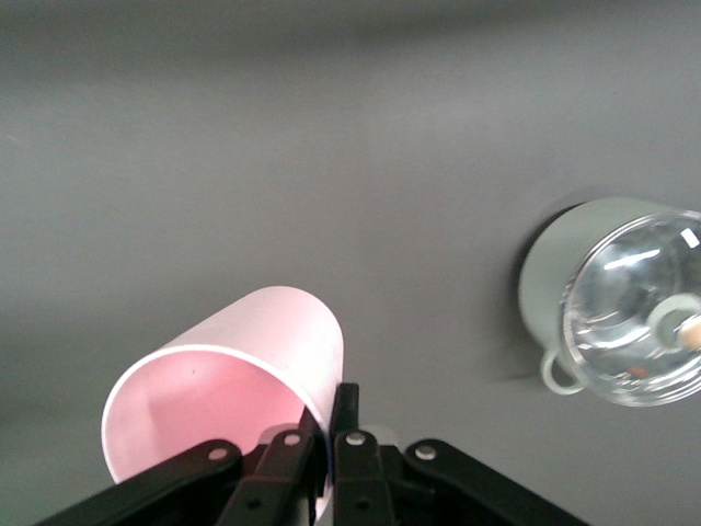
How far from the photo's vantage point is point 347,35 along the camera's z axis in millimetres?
523

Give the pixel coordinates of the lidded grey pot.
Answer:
(612, 299)

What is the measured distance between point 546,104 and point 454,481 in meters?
0.580

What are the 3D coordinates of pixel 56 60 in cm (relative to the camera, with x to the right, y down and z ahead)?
(-36.0, -24.7, 50.9)

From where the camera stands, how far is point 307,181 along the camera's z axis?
0.566m

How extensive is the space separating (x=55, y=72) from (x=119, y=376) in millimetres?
413

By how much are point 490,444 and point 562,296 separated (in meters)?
0.328

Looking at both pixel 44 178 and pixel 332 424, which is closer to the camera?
pixel 332 424

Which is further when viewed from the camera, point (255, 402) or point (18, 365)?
point (18, 365)

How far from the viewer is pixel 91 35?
0.504 m

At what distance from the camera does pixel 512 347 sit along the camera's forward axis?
2.137ft

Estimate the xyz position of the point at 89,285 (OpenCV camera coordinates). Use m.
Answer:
(-0.365, 0.029, 0.581)

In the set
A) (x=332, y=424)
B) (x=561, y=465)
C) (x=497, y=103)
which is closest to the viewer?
(x=332, y=424)

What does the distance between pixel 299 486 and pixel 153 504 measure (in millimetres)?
33

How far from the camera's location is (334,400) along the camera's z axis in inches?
5.82

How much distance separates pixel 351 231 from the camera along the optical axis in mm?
587

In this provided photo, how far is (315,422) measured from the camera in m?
0.132

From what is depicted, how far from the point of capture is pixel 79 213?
55.6 centimetres
